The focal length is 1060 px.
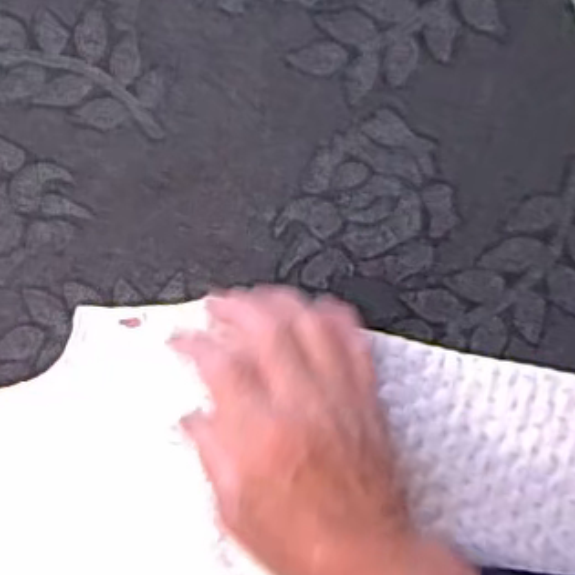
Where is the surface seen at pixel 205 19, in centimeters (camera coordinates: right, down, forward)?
(-5.0, -15.7, 64.2)

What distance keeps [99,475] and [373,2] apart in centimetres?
31.5

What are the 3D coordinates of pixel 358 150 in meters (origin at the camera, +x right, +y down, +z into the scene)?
(0.039, -0.078, 0.633)

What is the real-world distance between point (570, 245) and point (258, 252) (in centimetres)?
17.3

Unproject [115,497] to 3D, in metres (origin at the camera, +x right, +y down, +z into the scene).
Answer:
(-0.097, 0.120, 0.592)

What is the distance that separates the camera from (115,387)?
0.590m

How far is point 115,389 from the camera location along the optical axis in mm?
590

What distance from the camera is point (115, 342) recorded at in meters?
0.590

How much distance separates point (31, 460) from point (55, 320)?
0.084 metres

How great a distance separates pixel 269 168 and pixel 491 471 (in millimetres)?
212

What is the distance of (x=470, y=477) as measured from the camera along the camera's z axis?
59.7 cm

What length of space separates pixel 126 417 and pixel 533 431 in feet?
0.738

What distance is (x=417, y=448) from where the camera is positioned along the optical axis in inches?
23.51

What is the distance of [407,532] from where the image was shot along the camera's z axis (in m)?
0.492

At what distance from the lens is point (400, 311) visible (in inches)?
24.34

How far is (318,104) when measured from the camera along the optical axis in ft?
2.087

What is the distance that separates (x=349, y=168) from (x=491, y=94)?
0.090 metres

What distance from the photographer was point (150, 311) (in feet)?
1.977
